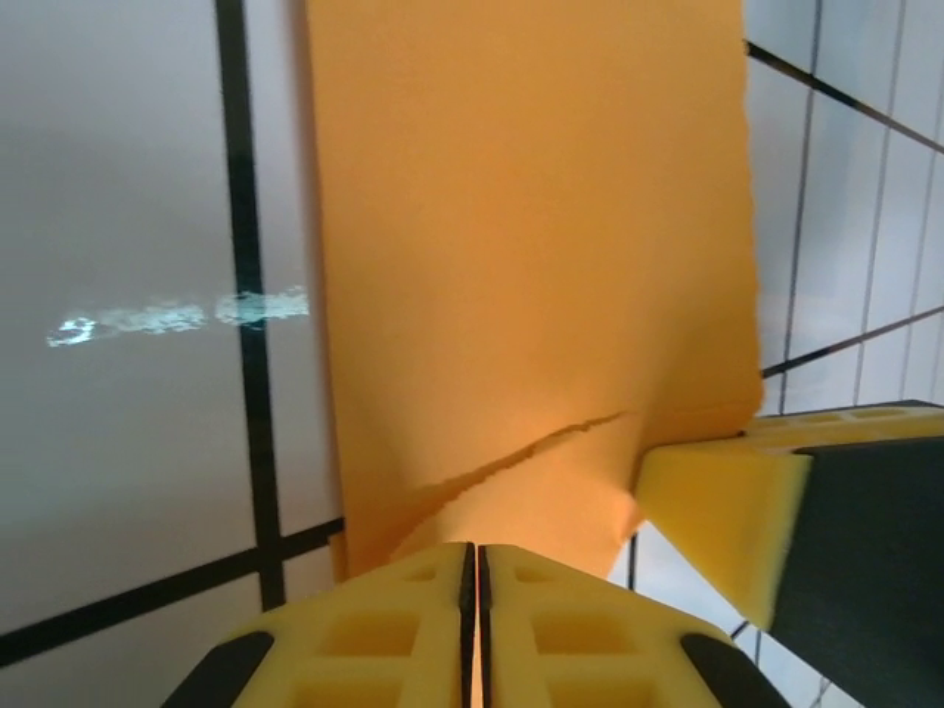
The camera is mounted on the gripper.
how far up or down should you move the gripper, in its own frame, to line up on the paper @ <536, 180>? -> Move the gripper 0.053 metres up.
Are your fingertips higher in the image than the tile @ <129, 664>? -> Yes.
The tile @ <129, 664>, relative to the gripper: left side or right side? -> My answer: left.
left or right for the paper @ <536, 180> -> Easy: right.
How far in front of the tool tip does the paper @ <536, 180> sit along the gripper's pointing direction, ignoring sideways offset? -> Looks like 0.047 metres.
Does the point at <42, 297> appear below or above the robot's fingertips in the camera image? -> The point at <42, 297> appears above the robot's fingertips in the camera image.
